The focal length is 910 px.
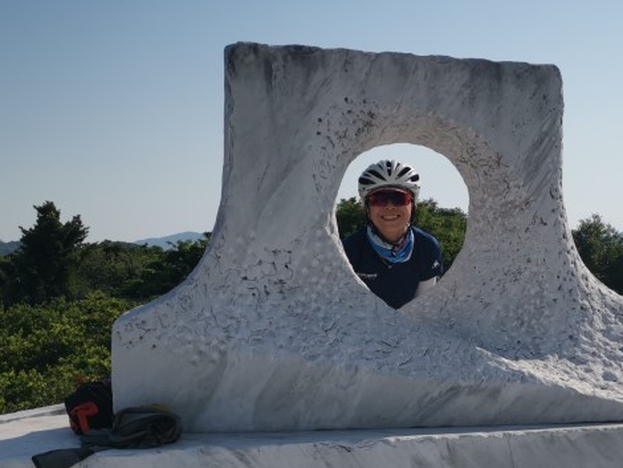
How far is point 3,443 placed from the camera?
3311mm

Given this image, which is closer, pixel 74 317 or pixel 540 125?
pixel 540 125

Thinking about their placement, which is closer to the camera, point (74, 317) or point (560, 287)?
point (560, 287)

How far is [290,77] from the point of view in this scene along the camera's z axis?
3.57 metres

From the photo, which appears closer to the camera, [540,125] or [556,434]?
[556,434]

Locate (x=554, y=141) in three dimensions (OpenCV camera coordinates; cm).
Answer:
(102, -39, 379)

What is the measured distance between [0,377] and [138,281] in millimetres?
13635

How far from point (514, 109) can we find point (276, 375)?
1475 mm

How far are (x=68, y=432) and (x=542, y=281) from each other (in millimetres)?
1988

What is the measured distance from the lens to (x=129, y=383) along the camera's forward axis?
11.2ft

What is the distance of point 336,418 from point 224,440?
43 cm

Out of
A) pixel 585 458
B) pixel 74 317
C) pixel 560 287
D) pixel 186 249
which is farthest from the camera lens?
pixel 186 249

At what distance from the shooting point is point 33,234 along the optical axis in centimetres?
3524

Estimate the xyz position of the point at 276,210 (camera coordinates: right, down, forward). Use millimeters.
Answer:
(-131, -89, 3582)

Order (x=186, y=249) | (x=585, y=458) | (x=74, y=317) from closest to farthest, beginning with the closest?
(x=585, y=458) < (x=74, y=317) < (x=186, y=249)

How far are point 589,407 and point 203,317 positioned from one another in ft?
4.91

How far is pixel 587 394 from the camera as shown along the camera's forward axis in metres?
3.32

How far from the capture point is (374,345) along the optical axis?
348 cm

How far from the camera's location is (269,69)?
3566 millimetres

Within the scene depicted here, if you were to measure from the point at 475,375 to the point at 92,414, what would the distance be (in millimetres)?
1418

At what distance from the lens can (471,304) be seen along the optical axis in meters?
3.79

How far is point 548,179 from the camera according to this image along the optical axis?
3.79 m

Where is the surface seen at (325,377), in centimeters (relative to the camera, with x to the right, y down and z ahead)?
(5, 53, 338)
